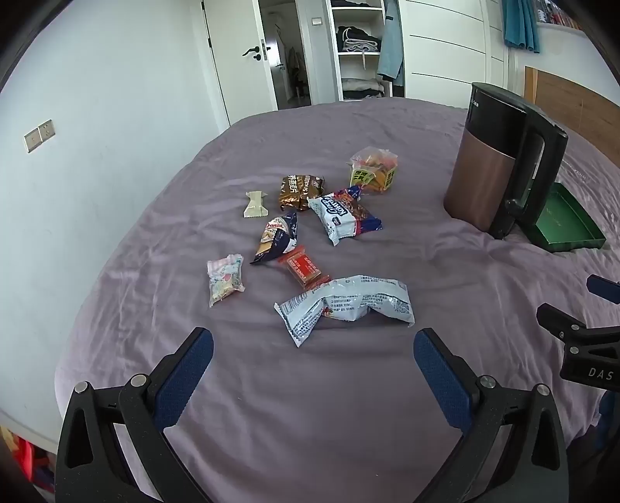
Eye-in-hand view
### How far into the scene is the spot at pixel (x=148, y=189), counting from the camera, in m? Answer in a sentence.
Along the camera's viewing axis, the spot at pixel (x=148, y=189) is 1.114 m out.

### which is deeper the spot at pixel (x=140, y=128) or the spot at pixel (x=487, y=133)
Answer in a sentence.
Ranking the spot at pixel (x=140, y=128) and the spot at pixel (x=487, y=133) by depth, the farther comes out as the spot at pixel (x=140, y=128).

### please estimate depth for the spot at pixel (x=342, y=404)
In m, please. Answer in a sentence.
The camera is separated from the spot at pixel (x=342, y=404) by 0.137 m.

### closest to cam between the spot at pixel (x=198, y=367) and the spot at pixel (x=328, y=435)? Answer in a sentence.
Out of the spot at pixel (x=198, y=367) and the spot at pixel (x=328, y=435), closest to the camera is the spot at pixel (x=198, y=367).

### What depth does the camera see the spot at pixel (x=374, y=446) at, in m? Answer in a sentence.
Along the camera's viewing axis, the spot at pixel (x=374, y=446) is 0.113 m out.

